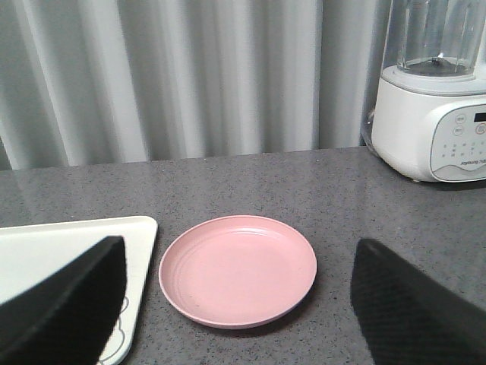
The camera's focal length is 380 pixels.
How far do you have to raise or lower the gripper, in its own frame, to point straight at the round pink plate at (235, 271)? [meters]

down by 0.225

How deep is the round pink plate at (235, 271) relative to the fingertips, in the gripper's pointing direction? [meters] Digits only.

0.307

